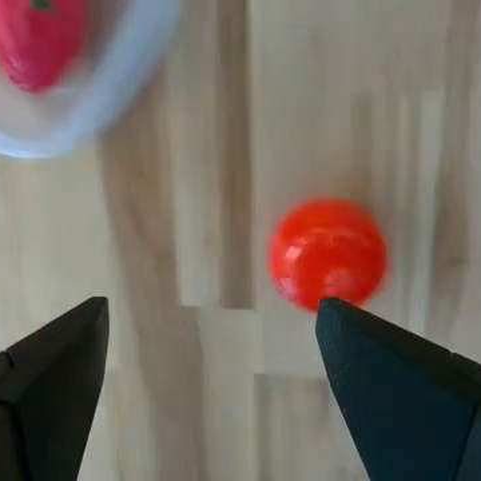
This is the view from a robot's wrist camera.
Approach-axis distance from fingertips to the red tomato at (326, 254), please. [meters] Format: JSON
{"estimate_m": 0.082}

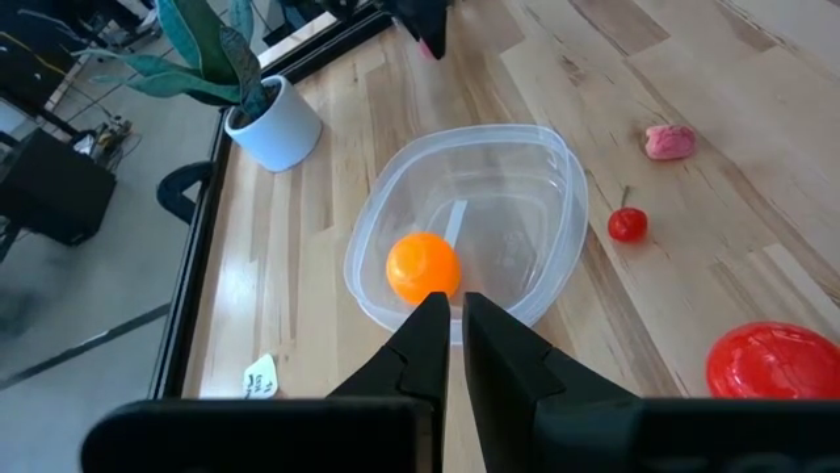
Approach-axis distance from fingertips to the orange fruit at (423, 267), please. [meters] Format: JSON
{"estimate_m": 0.175}

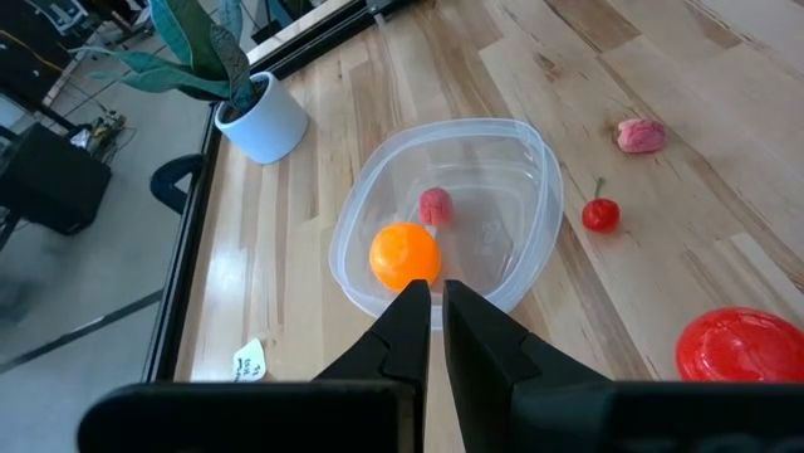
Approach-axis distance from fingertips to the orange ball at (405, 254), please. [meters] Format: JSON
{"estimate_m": 0.175}

